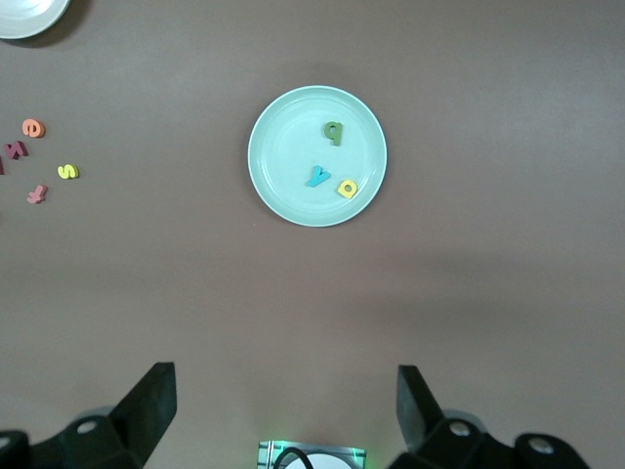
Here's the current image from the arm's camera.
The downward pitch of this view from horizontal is 77°.
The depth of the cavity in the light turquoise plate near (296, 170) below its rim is 1.6 cm.
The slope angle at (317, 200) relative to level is 5°.
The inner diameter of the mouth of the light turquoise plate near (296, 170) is 18.8 cm.
